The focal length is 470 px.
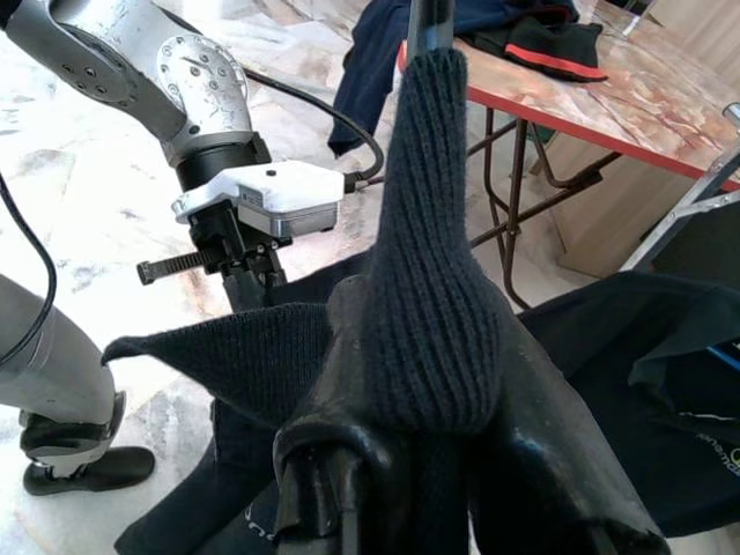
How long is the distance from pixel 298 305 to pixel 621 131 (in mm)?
691

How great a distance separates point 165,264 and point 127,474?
2.115 ft

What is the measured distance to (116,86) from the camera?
25.1 cm

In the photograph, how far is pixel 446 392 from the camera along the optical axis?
0.055 meters

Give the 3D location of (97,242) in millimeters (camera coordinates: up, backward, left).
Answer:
(60, -954, 564)

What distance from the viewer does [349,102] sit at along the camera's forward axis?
0.792 meters

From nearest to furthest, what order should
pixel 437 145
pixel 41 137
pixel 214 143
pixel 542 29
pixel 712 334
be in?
pixel 437 145
pixel 214 143
pixel 712 334
pixel 542 29
pixel 41 137

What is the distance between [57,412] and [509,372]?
51.4 centimetres

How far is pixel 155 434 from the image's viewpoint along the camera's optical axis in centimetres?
80.5

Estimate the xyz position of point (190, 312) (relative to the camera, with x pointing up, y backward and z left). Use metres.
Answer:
(-0.084, -0.931, 0.362)

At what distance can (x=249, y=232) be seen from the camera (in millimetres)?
251

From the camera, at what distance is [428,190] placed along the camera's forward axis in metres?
0.059

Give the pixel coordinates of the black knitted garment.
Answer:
(429, 279)

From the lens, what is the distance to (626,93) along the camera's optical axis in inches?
29.85

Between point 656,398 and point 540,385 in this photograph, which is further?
point 656,398

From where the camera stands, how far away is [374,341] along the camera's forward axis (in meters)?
0.058

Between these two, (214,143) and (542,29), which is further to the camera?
(542,29)

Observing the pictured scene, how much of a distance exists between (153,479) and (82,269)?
1.413 feet
